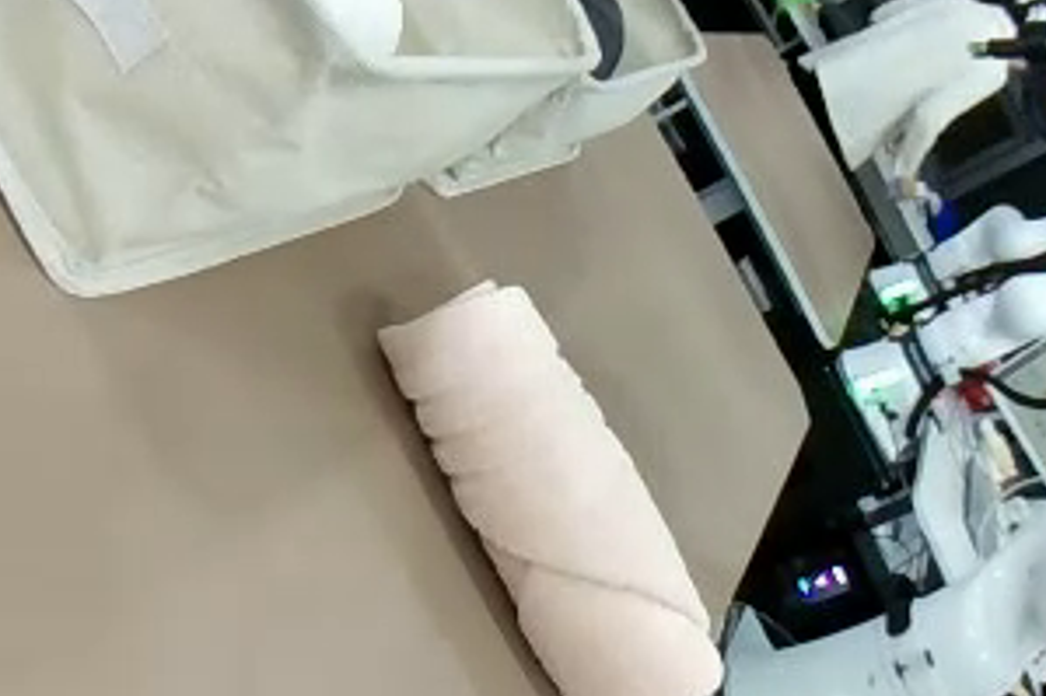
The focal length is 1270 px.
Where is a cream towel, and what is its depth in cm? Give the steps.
Location: (564, 512)
Edges: (488, 546), (635, 472)
Size in pixels = √((635 − 488)² + (546 − 472)²) = 165 px
True size ≈ 7.3 cm
Depth = focal length × true size / size in pixels = 1270 × 7.3 / 165 = 56.2 cm
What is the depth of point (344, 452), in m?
0.52
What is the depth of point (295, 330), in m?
0.52
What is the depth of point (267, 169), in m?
0.41
